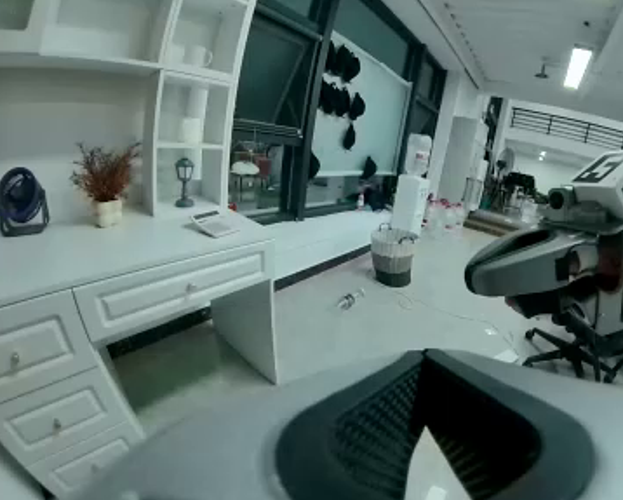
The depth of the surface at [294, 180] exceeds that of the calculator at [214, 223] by 1.33 m.
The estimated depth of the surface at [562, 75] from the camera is 2.12 m.
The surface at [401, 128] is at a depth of 3.13 m.
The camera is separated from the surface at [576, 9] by 0.96 m.
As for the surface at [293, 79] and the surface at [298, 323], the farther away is the surface at [293, 79].
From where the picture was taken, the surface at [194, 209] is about 1.08 m away.
